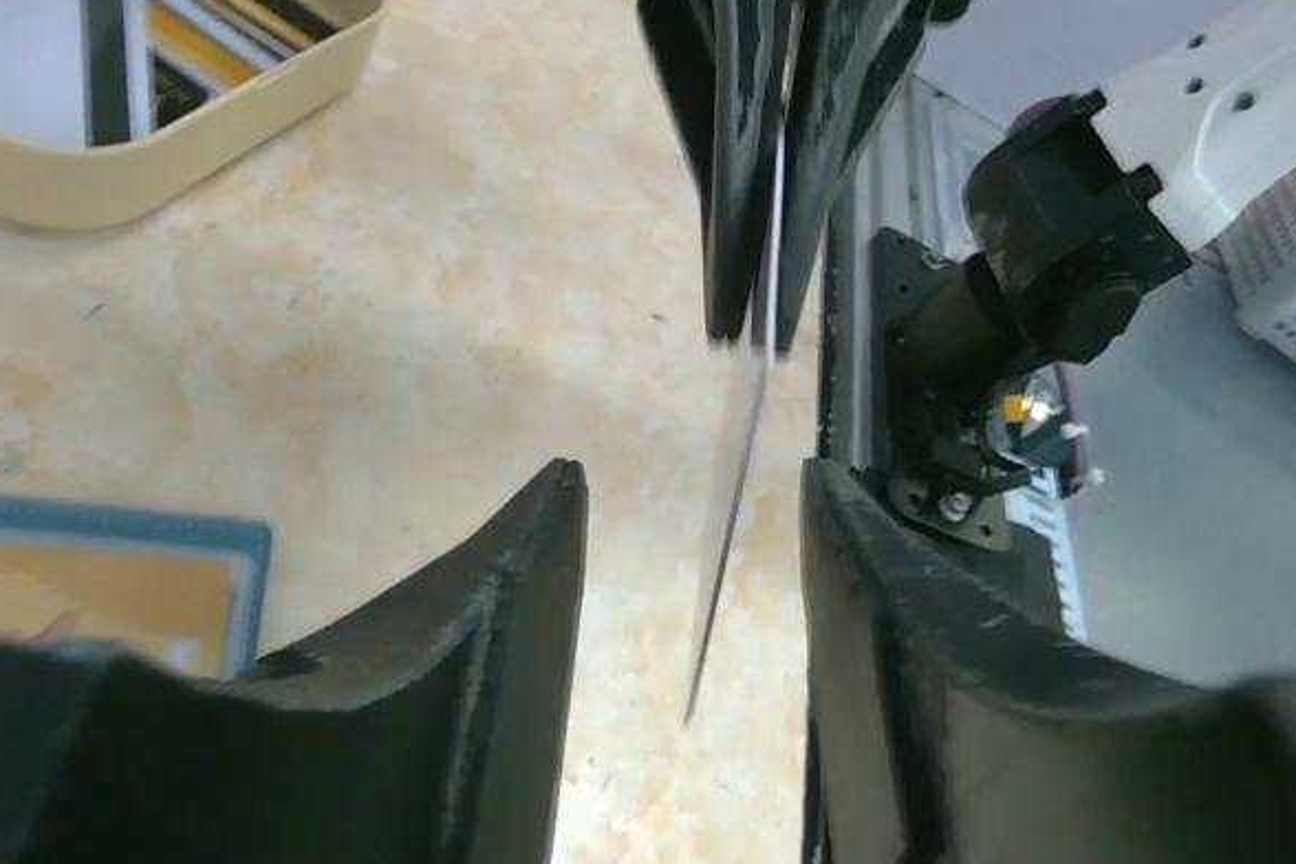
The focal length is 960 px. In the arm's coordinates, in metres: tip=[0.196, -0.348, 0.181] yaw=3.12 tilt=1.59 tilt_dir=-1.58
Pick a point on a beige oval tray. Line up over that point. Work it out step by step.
Beige oval tray: pixel (54, 188)
Going straight down, the gripper lands at: (689, 482)
Gap right in the picture ~ -0.154 m
Gap up in the picture ~ 0.145 m
Picture right, in the arm's axes = (cos(yaw), sin(yaw)) = (cos(3.12), sin(3.12)) = (-1.000, 0.022)
Picture up, in the arm's axes = (-sin(yaw), cos(yaw)) = (-0.022, -1.000)
Move = gap right * picture right + gap up * picture up = -0.154 * (-1.000, 0.022) + 0.145 * (-0.022, -1.000) = (0.151, -0.148) m
New position = tip + move = (0.196, -0.348) + (0.151, -0.148) = (0.347, -0.496) m
Length of the move = sqrt(0.151**2 + (-0.148)**2) = 0.211 m
Lined up already (within 0.02 m)? 0.211 >= 0.02, so no
